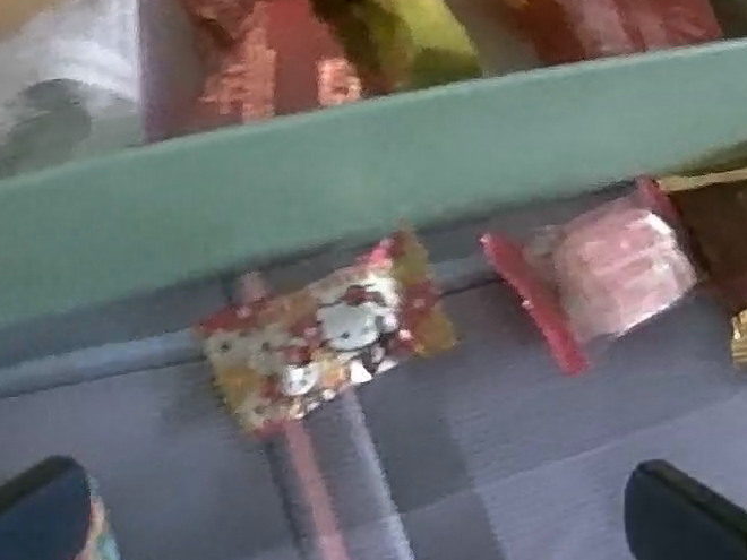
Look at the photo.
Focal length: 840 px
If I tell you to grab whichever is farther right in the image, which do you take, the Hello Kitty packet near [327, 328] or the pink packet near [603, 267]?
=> the pink packet
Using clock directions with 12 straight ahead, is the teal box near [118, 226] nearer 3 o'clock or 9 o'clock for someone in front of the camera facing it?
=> 3 o'clock
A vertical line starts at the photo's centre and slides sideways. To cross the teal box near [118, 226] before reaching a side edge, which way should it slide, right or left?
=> left
